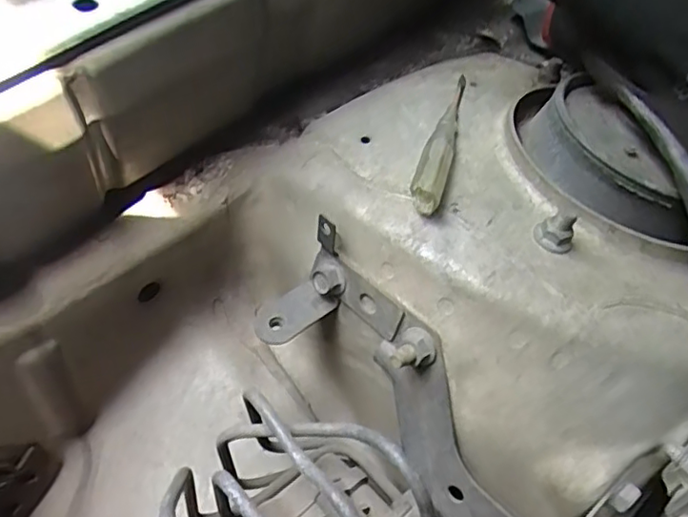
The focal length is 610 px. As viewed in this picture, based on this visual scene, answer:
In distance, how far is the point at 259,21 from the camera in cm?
25.3

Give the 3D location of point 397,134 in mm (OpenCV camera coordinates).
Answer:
(26, -60, 291)

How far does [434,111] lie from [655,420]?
16.9cm

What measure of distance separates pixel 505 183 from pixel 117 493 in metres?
0.25

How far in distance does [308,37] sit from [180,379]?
0.606ft

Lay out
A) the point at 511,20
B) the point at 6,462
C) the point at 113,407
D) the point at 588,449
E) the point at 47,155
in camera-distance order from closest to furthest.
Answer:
the point at 47,155 → the point at 588,449 → the point at 6,462 → the point at 113,407 → the point at 511,20

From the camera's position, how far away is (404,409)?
0.26 m

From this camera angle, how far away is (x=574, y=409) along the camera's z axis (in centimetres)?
23.9

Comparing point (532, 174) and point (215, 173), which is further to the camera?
point (215, 173)

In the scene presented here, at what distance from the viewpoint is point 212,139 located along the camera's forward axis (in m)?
0.30

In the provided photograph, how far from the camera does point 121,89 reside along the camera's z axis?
0.730 feet

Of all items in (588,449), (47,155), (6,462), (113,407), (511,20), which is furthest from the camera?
(511,20)

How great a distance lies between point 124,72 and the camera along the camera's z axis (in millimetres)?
218

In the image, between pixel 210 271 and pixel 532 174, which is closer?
pixel 532 174

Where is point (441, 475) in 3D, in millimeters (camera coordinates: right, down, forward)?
(43, 95, 265)

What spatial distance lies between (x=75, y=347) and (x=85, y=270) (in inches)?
1.54

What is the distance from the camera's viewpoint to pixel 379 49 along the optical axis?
351mm

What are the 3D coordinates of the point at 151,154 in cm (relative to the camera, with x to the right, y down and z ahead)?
(-8.6, -4.7, 27.1)

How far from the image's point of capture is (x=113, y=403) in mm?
313

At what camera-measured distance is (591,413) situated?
0.24m

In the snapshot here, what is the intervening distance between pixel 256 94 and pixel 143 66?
8.0 cm

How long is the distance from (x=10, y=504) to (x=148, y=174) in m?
0.18

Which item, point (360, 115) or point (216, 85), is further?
point (360, 115)
